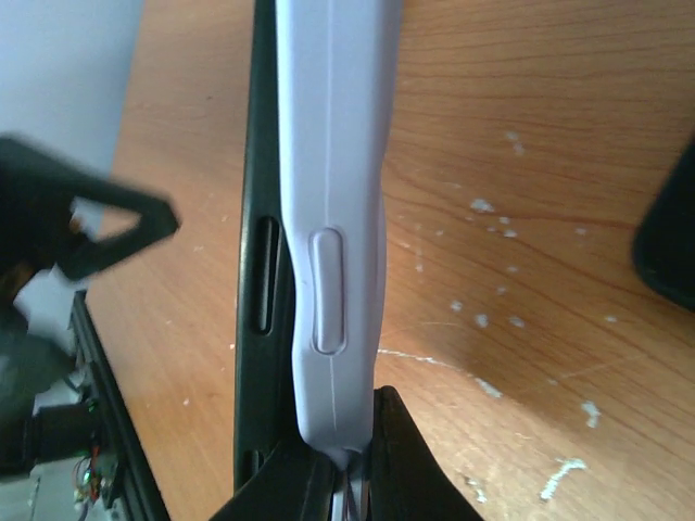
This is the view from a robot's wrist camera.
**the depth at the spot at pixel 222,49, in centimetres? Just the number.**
36.3

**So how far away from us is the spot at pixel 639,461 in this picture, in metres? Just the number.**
0.118

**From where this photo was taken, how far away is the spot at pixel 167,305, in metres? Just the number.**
0.402

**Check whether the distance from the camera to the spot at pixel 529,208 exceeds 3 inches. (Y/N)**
Y

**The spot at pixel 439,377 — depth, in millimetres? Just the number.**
170

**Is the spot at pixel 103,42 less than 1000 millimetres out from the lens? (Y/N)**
Y

